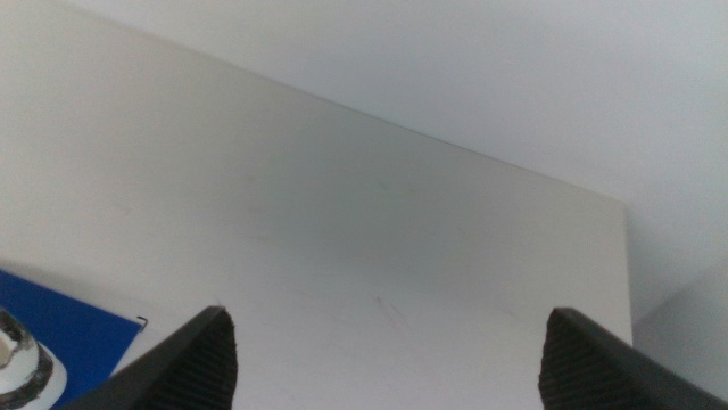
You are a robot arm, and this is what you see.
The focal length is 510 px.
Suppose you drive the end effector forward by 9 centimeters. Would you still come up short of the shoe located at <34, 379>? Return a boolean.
True

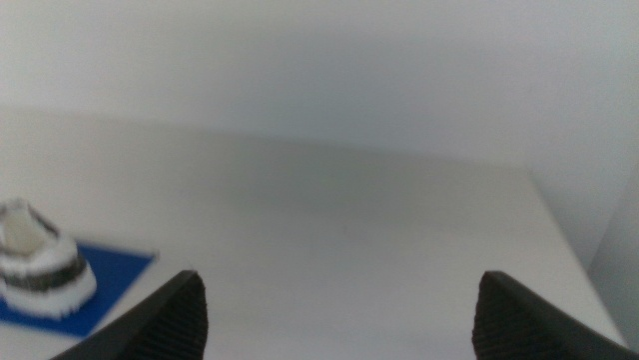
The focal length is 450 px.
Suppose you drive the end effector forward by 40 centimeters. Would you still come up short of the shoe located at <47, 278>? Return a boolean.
False

